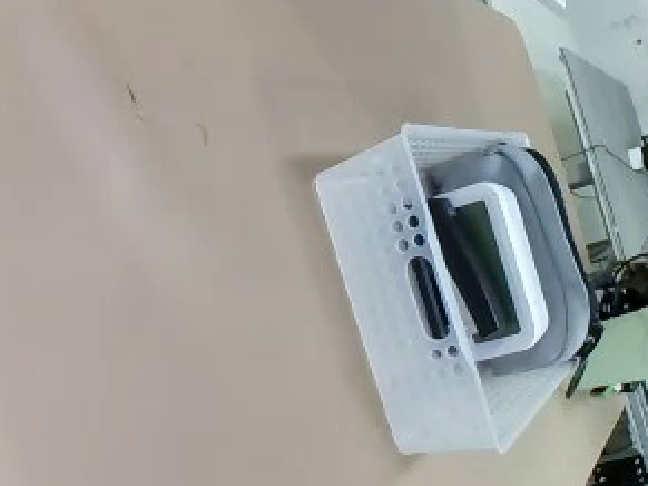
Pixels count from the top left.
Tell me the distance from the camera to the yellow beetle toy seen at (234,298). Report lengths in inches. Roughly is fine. Can't see any yellow beetle toy
please estimate depth for the basket seen at (419,339)
Report lengths in inches. Roughly is fine. 20
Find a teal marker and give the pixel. No teal marker in this image
